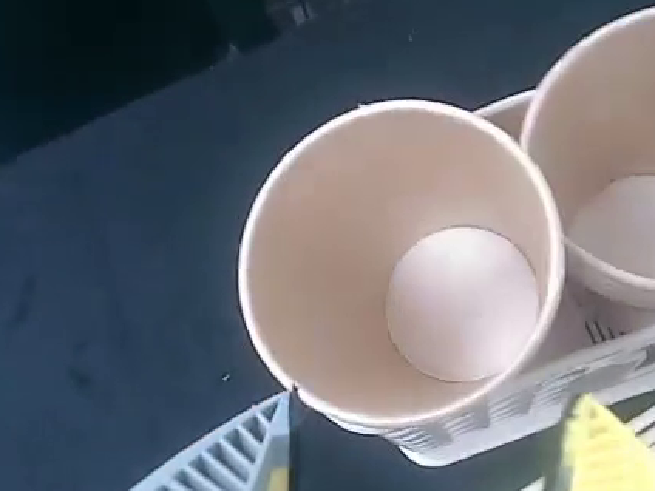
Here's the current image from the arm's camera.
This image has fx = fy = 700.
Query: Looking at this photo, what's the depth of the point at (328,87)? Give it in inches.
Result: 16.4
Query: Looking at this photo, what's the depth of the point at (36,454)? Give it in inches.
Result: 15.0
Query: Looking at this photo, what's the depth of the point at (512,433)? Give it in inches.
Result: 11.8
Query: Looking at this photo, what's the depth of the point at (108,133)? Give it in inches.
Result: 17.6
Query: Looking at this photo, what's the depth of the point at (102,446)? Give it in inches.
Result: 14.7
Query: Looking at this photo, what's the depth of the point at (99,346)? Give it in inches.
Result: 15.6
